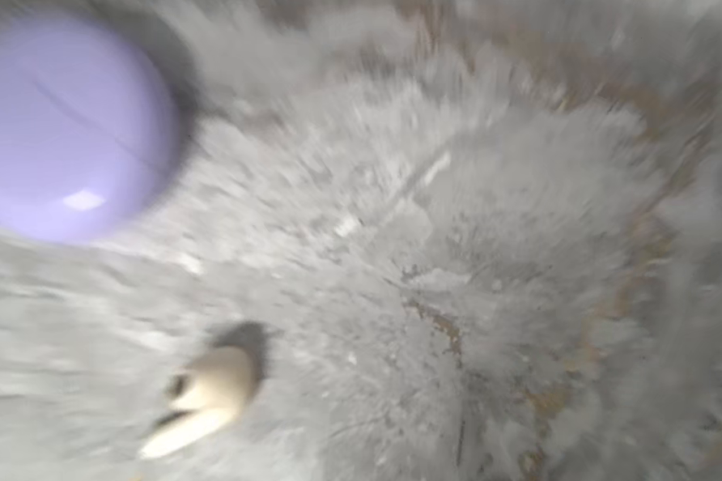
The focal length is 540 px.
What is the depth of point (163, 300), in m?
0.14
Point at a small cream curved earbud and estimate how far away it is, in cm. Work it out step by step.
Pixel: (211, 393)
Endpoints: (177, 376), (212, 433)
Size in pixels = sqrt((212 - 177)^2 + (433 - 376)^2) = 67 px
Actual size: about 1.5 cm
Depth = focal length * actual size / size in pixels = 540 * 1.5 / 67 = 12.1 cm
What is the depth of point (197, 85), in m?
0.14
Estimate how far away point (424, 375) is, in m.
0.13
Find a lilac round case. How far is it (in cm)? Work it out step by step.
Pixel: (60, 124)
Endpoints: (8, 228), (116, 34)
Size in pixels = sqrt((116 - 8)^2 + (228 - 34)^2) = 222 px
Actual size: about 4.7 cm
Depth = focal length * actual size / size in pixels = 540 * 4.7 / 222 = 11.4 cm
